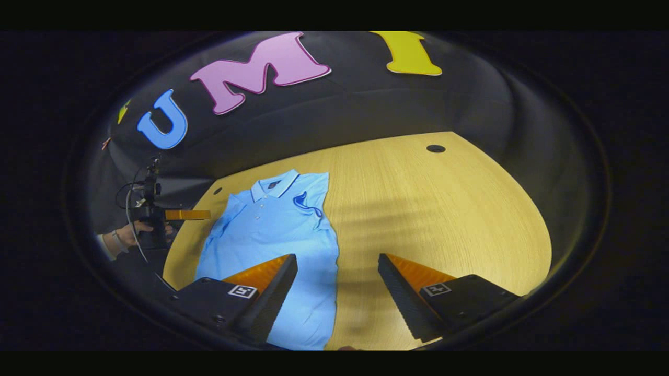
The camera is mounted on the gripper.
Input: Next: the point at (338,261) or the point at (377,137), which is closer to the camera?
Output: the point at (338,261)
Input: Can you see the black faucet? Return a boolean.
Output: false
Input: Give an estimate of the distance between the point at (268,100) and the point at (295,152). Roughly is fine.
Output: around 28 centimetres
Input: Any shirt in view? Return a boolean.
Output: true
